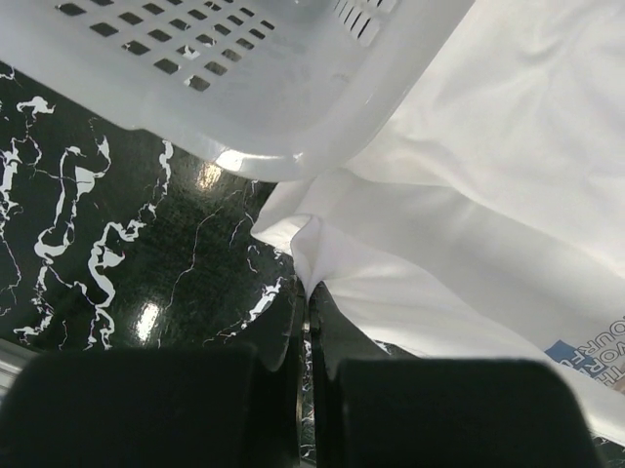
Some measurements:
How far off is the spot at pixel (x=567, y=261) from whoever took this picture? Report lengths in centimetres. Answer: 24.2
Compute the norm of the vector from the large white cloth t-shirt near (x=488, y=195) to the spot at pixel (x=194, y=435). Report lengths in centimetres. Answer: 22.6
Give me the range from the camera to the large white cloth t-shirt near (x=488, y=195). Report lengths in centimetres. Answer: 22.2
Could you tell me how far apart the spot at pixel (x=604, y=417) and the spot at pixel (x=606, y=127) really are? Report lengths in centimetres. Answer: 22.2
